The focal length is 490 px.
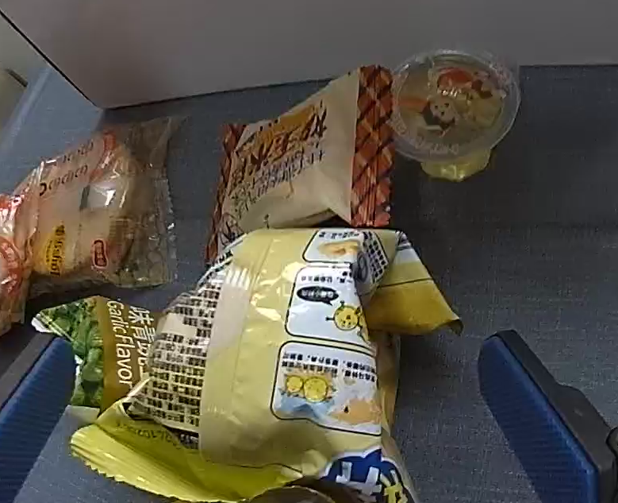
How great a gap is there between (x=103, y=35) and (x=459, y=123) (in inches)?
6.30

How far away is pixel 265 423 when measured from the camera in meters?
0.100

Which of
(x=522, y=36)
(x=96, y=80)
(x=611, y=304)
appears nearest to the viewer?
(x=611, y=304)

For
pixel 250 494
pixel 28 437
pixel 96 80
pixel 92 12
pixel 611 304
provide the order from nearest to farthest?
pixel 28 437 < pixel 250 494 < pixel 611 304 < pixel 92 12 < pixel 96 80

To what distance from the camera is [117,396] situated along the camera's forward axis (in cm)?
13.6

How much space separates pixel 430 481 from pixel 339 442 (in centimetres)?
5.4

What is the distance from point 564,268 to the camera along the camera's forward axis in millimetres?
140

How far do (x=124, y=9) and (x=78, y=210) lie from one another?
0.296 feet

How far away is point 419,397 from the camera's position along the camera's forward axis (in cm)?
14.2

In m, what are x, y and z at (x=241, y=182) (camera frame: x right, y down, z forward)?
(-0.024, -0.025, 0.174)

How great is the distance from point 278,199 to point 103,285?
101 millimetres

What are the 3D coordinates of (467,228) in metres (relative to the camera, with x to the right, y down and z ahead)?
(0.053, -0.007, 0.157)

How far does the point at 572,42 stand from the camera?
0.152m

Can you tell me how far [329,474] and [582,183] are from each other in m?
0.122

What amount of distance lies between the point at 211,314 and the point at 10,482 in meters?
0.060

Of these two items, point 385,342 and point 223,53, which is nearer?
point 385,342

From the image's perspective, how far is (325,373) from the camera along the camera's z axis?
0.101 meters

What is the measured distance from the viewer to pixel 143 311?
0.552 ft

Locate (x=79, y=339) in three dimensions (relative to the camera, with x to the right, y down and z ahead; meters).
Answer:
(-0.078, 0.032, 0.154)

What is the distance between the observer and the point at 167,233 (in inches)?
7.88

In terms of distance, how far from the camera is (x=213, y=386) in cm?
10.6

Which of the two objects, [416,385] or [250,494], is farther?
[416,385]

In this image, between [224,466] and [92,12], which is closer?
[224,466]
